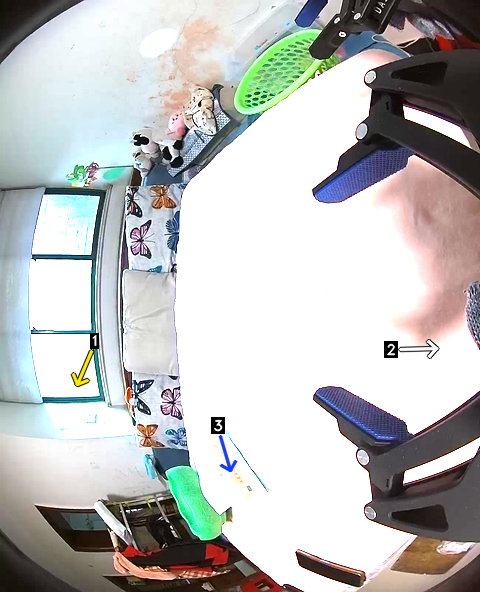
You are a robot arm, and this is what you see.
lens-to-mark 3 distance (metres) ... 0.335
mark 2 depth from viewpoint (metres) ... 0.137
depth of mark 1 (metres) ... 1.579
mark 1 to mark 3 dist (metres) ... 2.103
